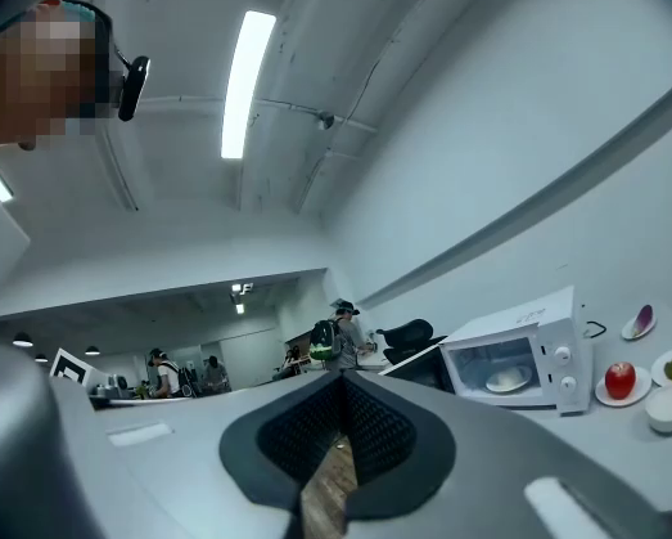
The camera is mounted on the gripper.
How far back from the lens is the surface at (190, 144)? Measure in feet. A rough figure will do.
6 ft
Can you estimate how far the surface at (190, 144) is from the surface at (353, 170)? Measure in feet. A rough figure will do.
7 ft
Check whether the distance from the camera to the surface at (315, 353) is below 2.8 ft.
No
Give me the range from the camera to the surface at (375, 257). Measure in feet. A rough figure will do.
7 ft
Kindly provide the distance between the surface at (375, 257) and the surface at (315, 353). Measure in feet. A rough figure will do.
4 ft
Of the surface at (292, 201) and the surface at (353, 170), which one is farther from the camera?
The surface at (292, 201)
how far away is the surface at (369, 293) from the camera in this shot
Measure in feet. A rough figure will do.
8 ft
